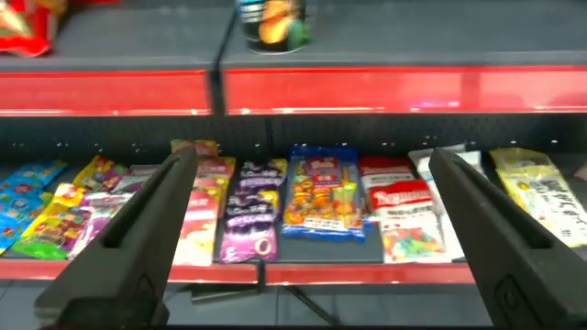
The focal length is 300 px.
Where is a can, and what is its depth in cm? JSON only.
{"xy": [271, 17], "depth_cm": 25.0}
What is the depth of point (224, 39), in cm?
29.7
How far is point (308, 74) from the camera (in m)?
0.26
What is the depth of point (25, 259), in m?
0.60
